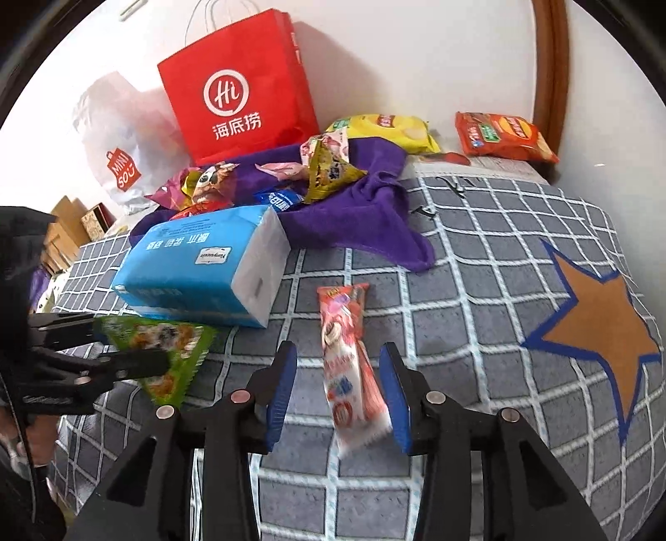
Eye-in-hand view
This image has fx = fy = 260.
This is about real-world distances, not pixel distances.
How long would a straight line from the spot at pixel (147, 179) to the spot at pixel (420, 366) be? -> 54.7 cm
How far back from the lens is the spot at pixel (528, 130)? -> 30.7 cm
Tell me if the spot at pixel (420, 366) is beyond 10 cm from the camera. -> Yes
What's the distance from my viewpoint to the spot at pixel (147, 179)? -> 37.3 cm
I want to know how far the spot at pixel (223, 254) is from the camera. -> 15.6 cm
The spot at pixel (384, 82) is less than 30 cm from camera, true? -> No
